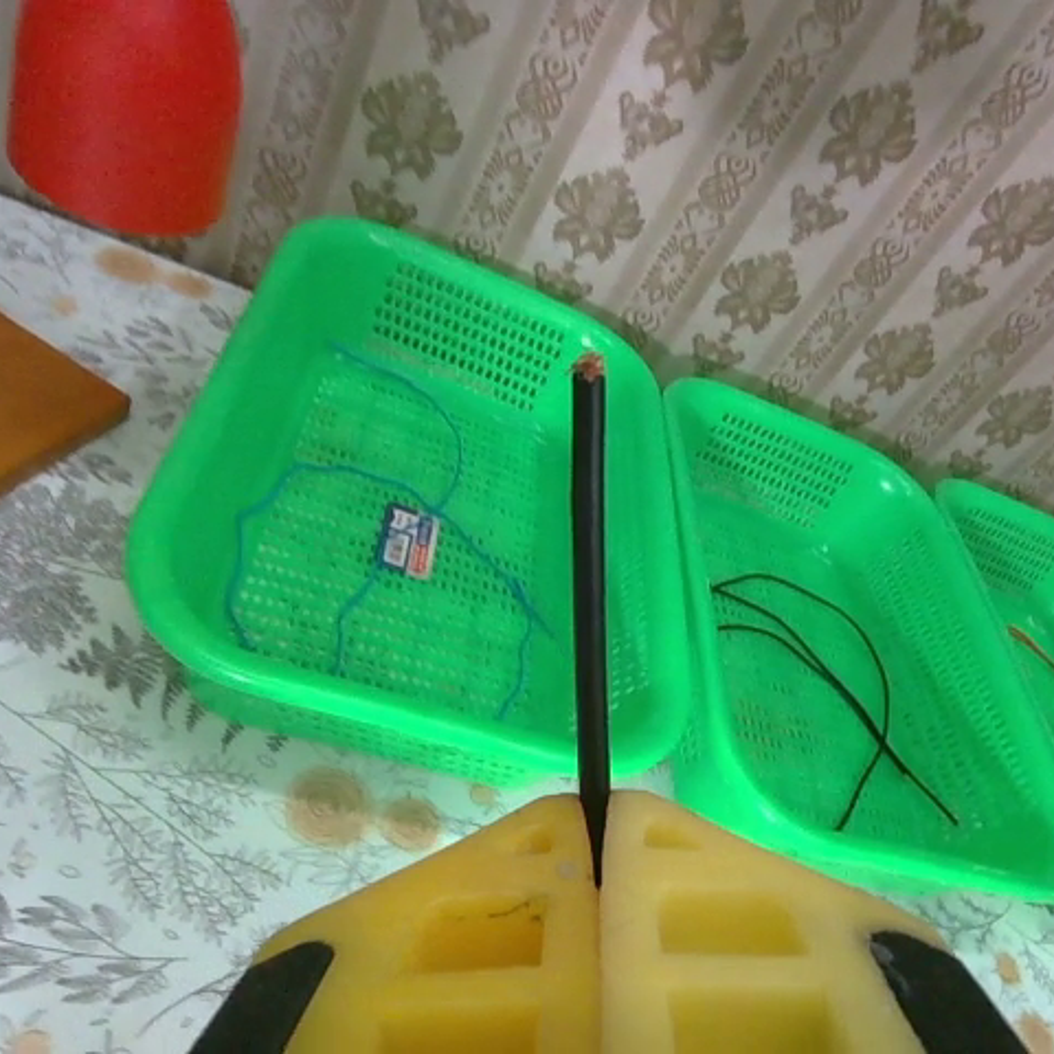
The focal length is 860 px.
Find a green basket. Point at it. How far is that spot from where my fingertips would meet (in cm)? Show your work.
Where the fingertips would meet: pixel (601, 841), depth ≈ 9.4 cm
Green basket: pixel (385, 363), depth ≈ 62.8 cm
Ahead = object depth - fingertip depth = 62.8 - 9.4 = 53.4 cm
Right of the fingertips ≈ -14.9 cm
Down from the fingertips ≈ -15.6 cm
Total distance = sqrt(ahead^2 + right^2 + down^2) = sqrt(53.4^2 + (-14.9)^2 + (-15.6)^2) = 57.6 cm
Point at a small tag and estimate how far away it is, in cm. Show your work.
Position in the image: (409, 539)
Edges: (380, 536), (436, 546)
Size in pixels = sqrt((436 - 380)^2 + (546 - 536)^2) = 57 px
Real size ≈ 3.5 cm
Depth = focal length * real size / size in pixels = 860 * 3.5 / 57 = 52.8 cm
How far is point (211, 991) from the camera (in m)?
0.334
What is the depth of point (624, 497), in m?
0.552
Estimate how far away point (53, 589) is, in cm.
41.0
